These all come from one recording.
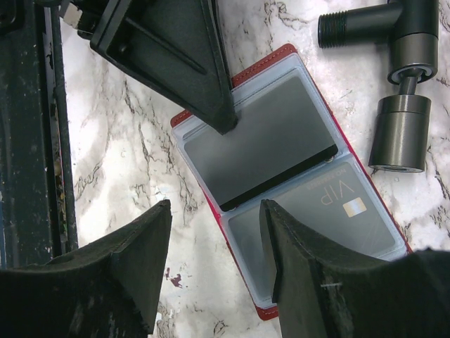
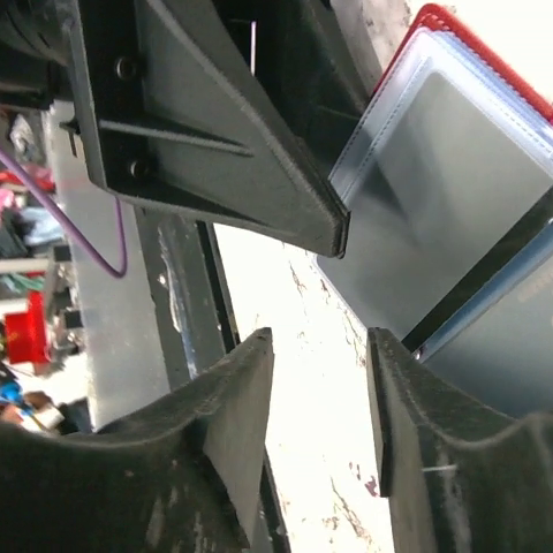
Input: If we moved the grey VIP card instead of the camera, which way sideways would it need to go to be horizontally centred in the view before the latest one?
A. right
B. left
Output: B
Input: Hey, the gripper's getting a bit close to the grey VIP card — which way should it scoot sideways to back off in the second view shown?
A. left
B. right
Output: A
